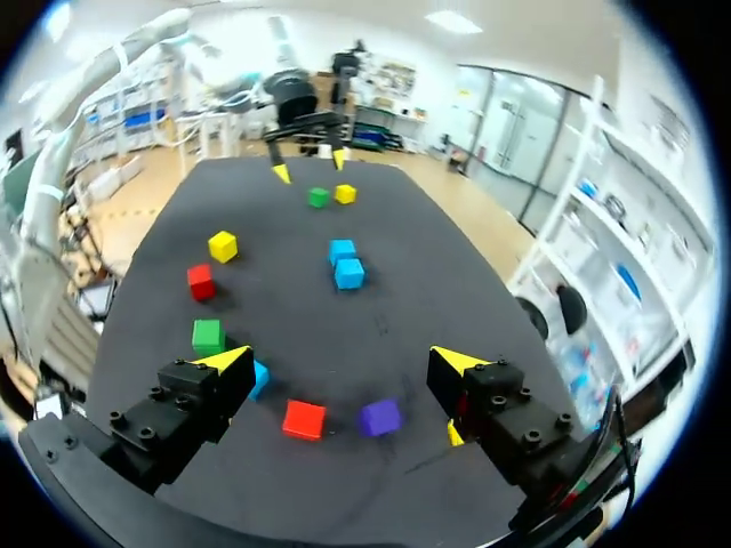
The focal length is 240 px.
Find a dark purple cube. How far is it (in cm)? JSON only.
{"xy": [379, 417], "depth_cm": 18.0}
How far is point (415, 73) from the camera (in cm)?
335.0
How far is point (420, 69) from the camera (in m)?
3.286
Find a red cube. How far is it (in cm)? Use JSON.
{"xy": [201, 284], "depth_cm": 25.3}
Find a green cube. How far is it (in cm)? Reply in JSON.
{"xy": [209, 337], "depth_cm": 20.4}
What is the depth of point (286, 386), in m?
0.215
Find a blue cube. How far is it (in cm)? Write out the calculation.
Position in the image: (348, 271)
Edge pixels: (350, 258), (350, 289)
Apparent size = 289 − 258 = 31 px
Physical size ≈ 4.2 cm
Distance from the camera = focal length × physical size / apparent size = 240 × 4.2 / 31 = 32.5 cm
